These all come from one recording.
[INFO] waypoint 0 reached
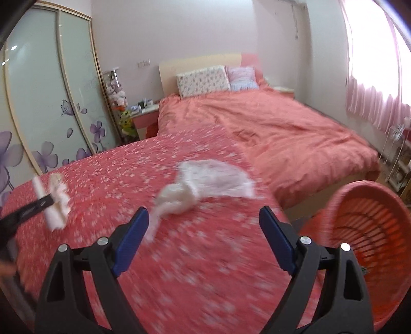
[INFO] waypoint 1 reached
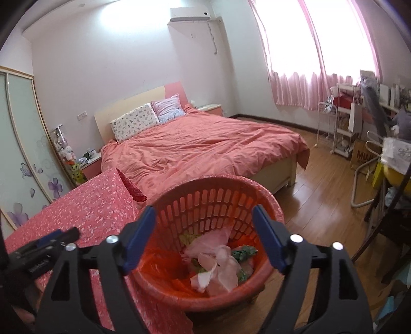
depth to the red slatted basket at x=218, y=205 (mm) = 394
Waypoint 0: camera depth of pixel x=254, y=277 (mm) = 125
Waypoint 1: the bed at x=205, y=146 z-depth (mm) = 1150
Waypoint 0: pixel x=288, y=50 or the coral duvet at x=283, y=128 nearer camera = coral duvet at x=283, y=128
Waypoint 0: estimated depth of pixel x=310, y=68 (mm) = 2002
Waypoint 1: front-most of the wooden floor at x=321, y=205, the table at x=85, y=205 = table
